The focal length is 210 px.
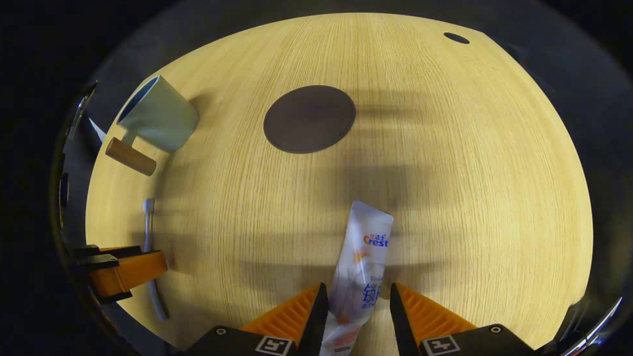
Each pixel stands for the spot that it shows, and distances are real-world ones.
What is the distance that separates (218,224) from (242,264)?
4.7 centimetres

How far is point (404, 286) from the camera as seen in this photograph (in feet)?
0.366

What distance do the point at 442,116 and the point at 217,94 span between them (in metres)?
0.272

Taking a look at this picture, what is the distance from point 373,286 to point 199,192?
181mm

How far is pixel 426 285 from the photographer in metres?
0.116

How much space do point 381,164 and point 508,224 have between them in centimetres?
13.0

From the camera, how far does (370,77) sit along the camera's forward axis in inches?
7.67

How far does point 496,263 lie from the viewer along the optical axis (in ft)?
0.345

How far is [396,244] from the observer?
13.2cm

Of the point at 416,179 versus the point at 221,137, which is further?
the point at 221,137

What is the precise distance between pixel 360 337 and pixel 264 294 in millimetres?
86

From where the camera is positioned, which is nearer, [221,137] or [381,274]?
[381,274]

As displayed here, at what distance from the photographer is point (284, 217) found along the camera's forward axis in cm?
15.6

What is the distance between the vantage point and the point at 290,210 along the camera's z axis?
157 mm

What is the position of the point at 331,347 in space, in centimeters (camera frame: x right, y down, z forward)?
(0.3, 13.0, 9.5)

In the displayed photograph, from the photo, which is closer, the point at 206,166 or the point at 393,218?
the point at 393,218

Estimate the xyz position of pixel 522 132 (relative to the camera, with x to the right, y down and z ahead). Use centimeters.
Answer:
(22.5, -7.1, 13.9)

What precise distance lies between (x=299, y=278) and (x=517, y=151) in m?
0.249

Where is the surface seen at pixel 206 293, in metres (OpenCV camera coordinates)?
(-0.112, 0.117, 0.147)

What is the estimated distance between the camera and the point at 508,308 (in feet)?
0.273

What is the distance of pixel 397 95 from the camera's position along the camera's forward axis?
0.180m
